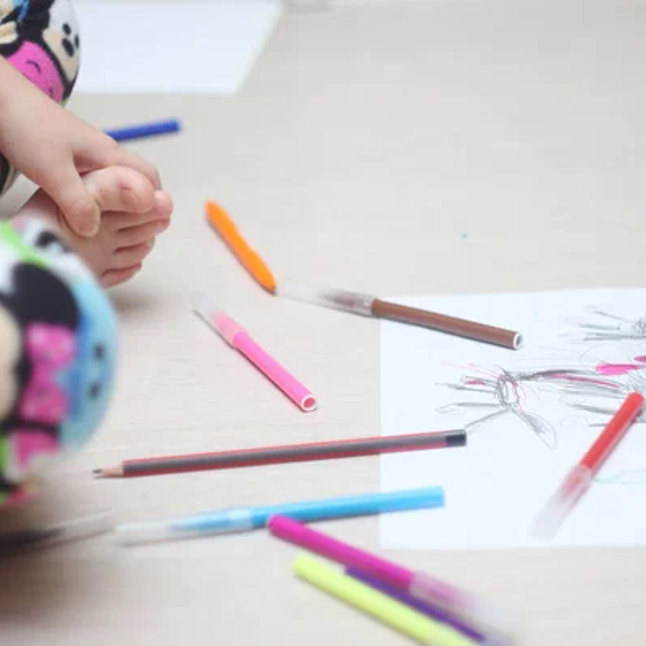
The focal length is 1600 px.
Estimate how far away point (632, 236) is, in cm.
93.2
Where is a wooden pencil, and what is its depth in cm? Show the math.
Pixel: (281, 454)
Edges: (94, 474), (465, 438)
Span in the image = sqrt((465 - 94)^2 + (474 - 438)^2) = 373 px
Physical span ≈ 17.8 cm
Distance = focal length * physical span / span in the image = 1600 * 17.8 / 373 = 76.4 cm
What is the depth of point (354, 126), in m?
1.122
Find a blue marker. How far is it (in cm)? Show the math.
Pixel: (288, 511)
Edges: (117, 533), (443, 494)
Span in the image = sqrt((443 - 117)^2 + (533 - 494)^2) = 328 px
Physical span ≈ 14.9 cm
Distance = focal length * physical span / span in the image = 1600 * 14.9 / 328 = 72.7 cm
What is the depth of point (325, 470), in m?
0.759
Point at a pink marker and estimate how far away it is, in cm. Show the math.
Pixel: (399, 580)
Edges: (270, 519), (512, 632)
Span in the image = sqrt((512 - 270)^2 + (632 - 519)^2) = 267 px
Physical span ≈ 11.3 cm
Distance = focal length * physical span / span in the image = 1600 * 11.3 / 267 = 67.7 cm
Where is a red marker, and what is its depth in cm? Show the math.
Pixel: (587, 467)
Edges: (538, 535), (640, 394)
Span in the image = sqrt((640 - 538)^2 + (535 - 394)^2) = 174 px
Physical span ≈ 7.9 cm
Distance = focal length * physical span / span in the image = 1600 * 7.9 / 174 = 72.6 cm
